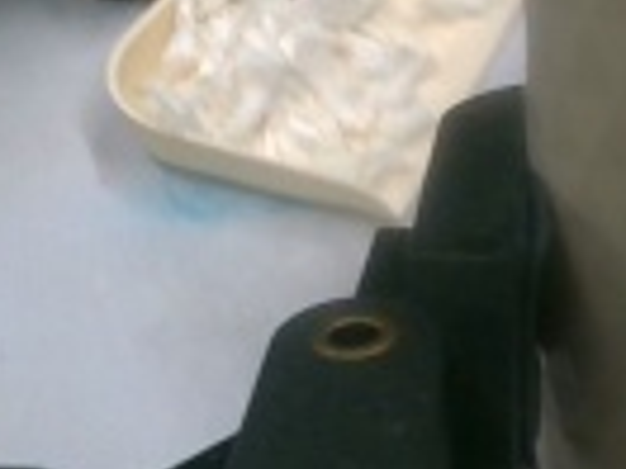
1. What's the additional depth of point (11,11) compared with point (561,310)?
about 29.2 cm
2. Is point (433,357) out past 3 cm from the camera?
yes
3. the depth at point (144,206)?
about 31.6 cm
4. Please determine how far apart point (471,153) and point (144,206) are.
about 23.3 cm
